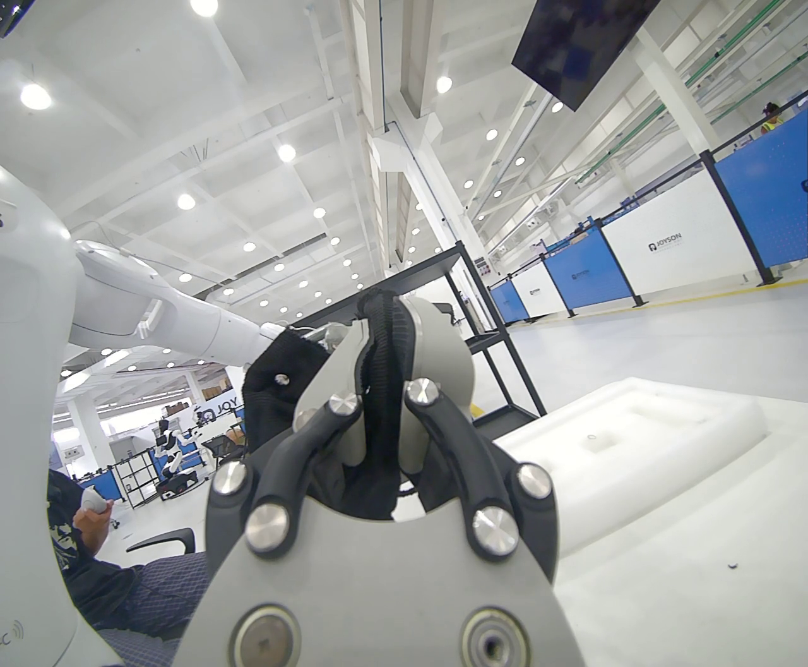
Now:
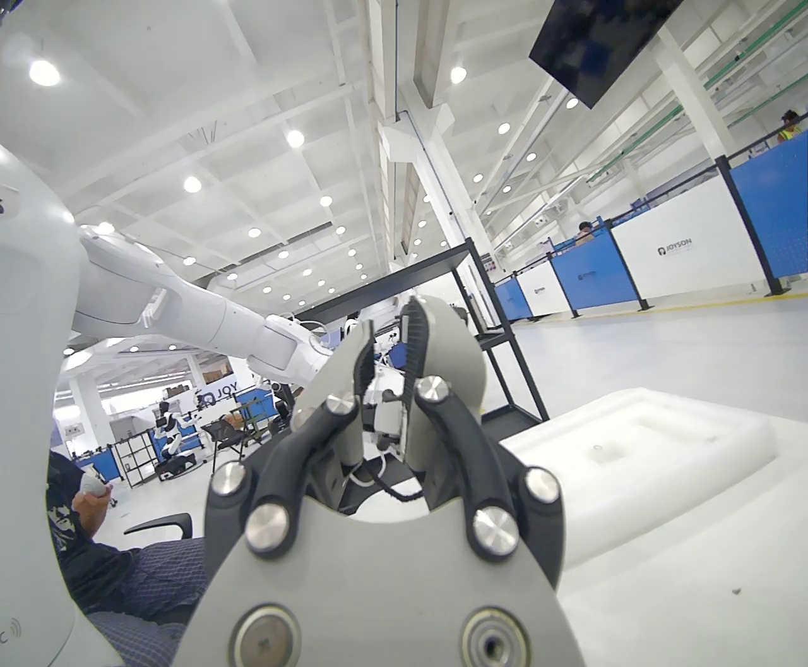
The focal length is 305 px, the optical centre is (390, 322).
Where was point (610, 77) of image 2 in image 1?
[592, 79]
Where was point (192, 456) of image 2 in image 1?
[193, 474]
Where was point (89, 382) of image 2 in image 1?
[88, 403]
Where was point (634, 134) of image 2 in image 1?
[620, 134]
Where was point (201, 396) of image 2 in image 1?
[200, 413]
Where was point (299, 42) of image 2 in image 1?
[287, 59]
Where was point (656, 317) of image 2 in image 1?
[651, 312]
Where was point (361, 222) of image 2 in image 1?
[355, 232]
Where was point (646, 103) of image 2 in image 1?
[629, 103]
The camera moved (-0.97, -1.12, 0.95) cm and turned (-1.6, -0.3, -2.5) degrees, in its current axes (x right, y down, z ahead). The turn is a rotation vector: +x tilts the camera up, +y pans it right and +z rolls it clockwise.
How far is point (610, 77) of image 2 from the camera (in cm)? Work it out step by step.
Same point in image 1: (592, 79)
Lens distortion: too large to triangulate
Estimated depth ≈ 216.3 cm
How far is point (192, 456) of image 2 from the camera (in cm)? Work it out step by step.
Same point in image 1: (193, 474)
Lens distortion: small
Corrected for the turn = (193, 474) rotated by (1.6, 0.3, 2.5) degrees = (192, 455)
Disparity in y = 455 − 456 = -1 px, too small to triangulate
Estimated depth ≈ 404.9 cm
